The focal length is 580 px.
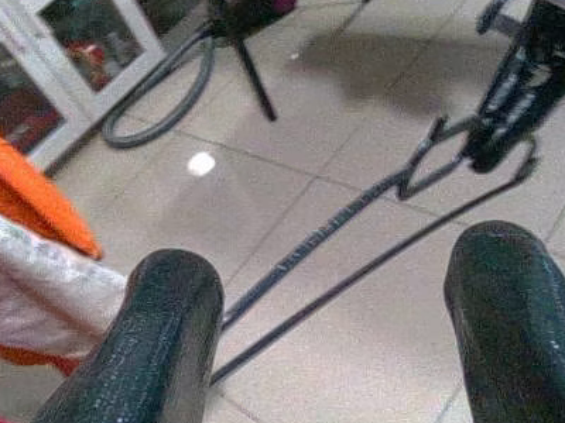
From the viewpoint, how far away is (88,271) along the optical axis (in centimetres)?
74.1

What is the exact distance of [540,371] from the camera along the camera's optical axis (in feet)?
0.232

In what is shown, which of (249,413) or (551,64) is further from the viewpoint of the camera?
(249,413)

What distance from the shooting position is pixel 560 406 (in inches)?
2.59

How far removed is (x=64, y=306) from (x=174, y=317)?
719 millimetres

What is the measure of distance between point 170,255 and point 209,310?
0.029 metres

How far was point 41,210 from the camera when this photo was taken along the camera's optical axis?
2.382 ft

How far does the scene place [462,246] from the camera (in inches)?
4.02

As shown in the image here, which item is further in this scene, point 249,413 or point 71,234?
point 249,413

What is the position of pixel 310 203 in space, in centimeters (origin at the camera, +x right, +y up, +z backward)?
(6.3, 1.7, -134.7)

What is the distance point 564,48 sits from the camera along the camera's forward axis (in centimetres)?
31.9

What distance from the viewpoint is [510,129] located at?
0.344 meters

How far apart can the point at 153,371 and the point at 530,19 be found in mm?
324

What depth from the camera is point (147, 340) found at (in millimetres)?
72

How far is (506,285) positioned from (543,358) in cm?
1.3

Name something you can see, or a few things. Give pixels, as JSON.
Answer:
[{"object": "dark hanger", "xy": [394, 182]}]

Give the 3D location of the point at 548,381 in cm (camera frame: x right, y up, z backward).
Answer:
(3.2, -2.1, -6.9)

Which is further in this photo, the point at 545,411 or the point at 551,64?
the point at 551,64
